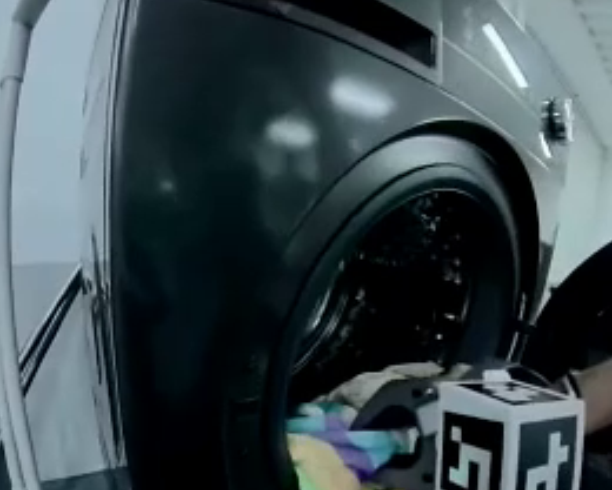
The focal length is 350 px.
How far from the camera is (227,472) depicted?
19.9 cm

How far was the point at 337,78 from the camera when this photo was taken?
0.207 m

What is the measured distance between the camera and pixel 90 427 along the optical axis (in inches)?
25.00

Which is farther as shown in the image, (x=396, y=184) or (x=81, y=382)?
(x=81, y=382)

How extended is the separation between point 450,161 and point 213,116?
0.651 feet

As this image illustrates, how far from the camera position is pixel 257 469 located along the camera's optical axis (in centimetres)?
21.0

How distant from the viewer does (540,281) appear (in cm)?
45.8

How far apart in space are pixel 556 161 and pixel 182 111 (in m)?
0.467

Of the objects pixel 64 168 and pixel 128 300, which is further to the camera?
pixel 64 168

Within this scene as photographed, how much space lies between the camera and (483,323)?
18.15 inches

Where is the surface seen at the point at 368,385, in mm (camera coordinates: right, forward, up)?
(88, 455, -188)

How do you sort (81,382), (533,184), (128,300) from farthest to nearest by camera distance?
1. (81,382)
2. (533,184)
3. (128,300)

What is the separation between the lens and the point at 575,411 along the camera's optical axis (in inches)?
6.00

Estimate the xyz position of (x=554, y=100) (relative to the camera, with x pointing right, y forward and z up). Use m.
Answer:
(0.306, 0.404, 0.194)

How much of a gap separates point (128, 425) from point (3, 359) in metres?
0.267

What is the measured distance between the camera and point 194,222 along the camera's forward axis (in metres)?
0.172

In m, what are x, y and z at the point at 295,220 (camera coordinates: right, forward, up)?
(-0.006, 0.203, 0.014)

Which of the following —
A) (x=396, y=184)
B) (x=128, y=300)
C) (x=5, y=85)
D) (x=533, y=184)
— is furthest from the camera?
(x=533, y=184)

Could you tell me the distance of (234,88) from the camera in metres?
0.175

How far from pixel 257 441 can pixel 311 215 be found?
150 millimetres

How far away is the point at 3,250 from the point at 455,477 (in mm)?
444

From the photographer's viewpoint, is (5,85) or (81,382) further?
(81,382)

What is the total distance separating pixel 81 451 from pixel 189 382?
73.1 cm
